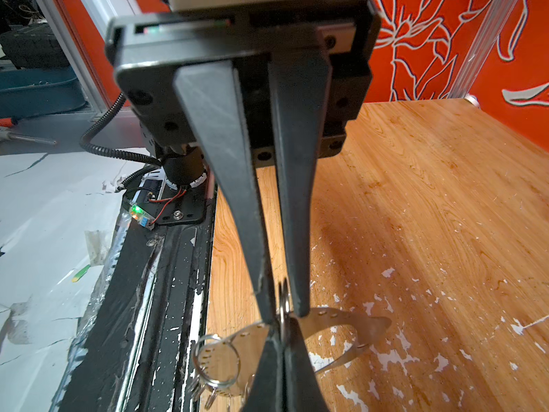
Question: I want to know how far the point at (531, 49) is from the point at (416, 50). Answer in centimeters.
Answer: roughly 24.8 cm

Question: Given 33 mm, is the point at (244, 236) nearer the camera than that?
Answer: no

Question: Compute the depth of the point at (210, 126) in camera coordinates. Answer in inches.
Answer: That's 2.9 in.

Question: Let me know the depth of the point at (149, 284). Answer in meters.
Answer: 0.292 m or so.

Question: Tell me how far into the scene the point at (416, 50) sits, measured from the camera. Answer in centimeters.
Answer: I'd say 62.1 cm.

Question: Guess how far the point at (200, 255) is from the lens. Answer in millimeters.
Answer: Around 320 mm.

